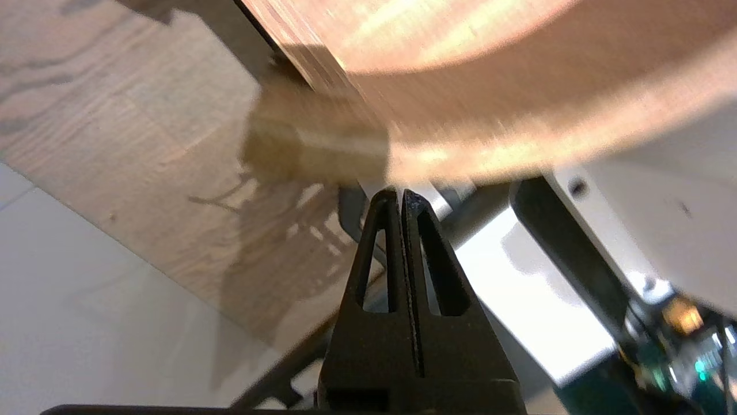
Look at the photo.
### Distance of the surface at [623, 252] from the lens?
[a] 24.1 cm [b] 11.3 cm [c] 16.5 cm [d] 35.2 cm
[a]

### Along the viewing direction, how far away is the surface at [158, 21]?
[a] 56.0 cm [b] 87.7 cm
[a]

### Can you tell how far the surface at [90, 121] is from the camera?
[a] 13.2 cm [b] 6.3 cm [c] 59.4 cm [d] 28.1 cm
[c]

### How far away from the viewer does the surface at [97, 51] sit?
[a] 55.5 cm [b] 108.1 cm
[a]

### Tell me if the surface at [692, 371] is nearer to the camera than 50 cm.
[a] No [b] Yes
[b]

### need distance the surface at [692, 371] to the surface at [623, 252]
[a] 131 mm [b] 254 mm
[a]

